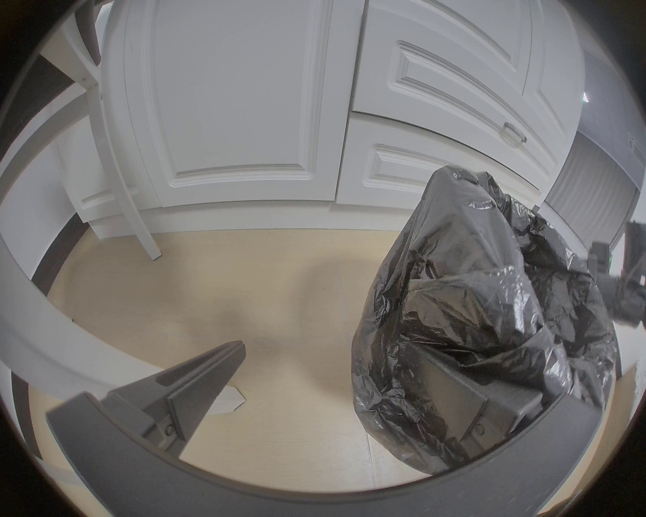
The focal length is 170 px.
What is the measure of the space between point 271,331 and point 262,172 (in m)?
0.283

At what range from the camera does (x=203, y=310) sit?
10.36 inches

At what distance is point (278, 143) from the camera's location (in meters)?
0.262

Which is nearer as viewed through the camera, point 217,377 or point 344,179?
point 217,377

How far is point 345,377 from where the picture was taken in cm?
22.4

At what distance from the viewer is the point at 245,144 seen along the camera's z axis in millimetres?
253

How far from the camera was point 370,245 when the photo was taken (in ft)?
1.354

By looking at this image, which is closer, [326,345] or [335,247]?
[326,345]

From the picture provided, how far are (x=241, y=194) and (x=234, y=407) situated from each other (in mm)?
367

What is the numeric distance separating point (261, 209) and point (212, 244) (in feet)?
0.472

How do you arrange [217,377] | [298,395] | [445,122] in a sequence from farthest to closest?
[445,122], [298,395], [217,377]

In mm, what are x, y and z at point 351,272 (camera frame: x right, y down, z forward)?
(58, 26, 353)

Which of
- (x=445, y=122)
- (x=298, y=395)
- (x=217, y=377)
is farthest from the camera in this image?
(x=445, y=122)

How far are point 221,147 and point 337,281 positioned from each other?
0.327 metres

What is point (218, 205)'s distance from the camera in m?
0.340

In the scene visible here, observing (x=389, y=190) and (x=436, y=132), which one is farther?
(x=389, y=190)

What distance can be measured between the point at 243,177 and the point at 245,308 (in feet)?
0.795

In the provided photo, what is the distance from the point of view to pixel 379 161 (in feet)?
0.988

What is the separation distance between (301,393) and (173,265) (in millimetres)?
363

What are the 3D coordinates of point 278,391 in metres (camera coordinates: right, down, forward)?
(-0.061, 0.182, 0.201)

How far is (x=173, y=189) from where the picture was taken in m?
0.283

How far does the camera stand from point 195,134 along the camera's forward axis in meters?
0.219

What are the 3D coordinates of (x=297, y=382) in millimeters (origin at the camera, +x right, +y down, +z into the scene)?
(-35, 173, 212)
